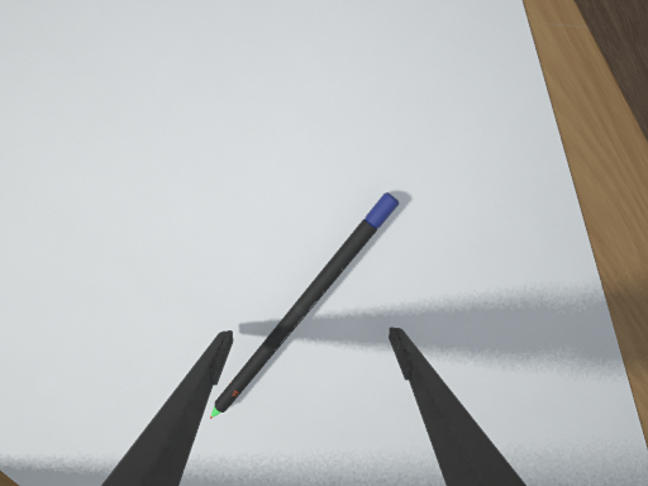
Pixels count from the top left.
> Estimate the distance between the camera and the spot at pixel (633, 87).
75.2 centimetres
> What distance separates the pen at (308, 300) from the camera?
13.5 centimetres
> What distance separates the spot at pixel (87, 423) from the camera?
16.5 centimetres
> Can you estimate how far the spot at pixel (93, 332) is from the pen at (308, 300)?
10.4 centimetres
> Can you measure the spot at pixel (217, 468) to the spot at pixel (87, 423)?
7.3 centimetres
